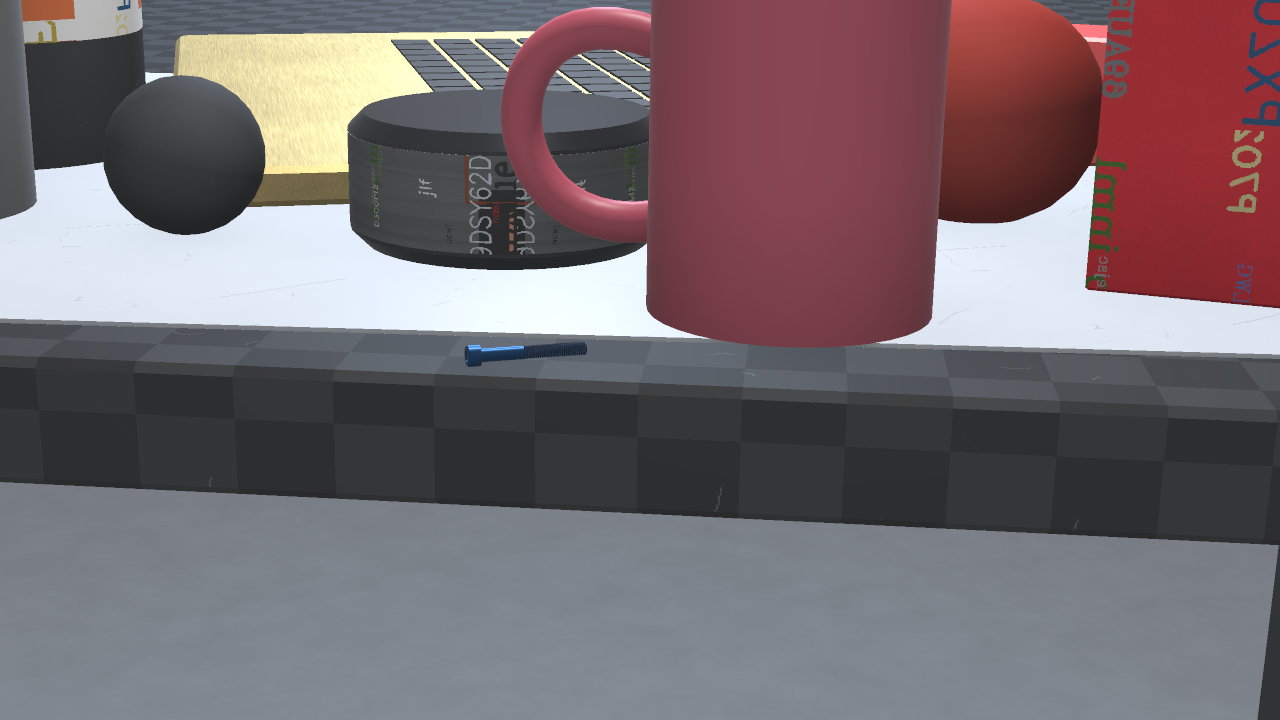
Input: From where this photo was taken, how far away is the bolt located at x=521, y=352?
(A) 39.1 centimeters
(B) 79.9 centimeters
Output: A
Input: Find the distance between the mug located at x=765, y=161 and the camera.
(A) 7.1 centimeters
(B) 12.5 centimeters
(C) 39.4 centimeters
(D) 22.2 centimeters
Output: C
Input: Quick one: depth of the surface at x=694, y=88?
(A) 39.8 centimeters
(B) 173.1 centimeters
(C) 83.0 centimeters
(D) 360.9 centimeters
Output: A
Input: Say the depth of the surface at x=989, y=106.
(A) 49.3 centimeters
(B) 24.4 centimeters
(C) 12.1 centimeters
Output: A
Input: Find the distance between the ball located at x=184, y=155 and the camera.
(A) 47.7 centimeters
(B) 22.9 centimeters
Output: A
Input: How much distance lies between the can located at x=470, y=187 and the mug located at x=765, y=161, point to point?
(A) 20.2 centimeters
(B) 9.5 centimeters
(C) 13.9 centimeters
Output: B
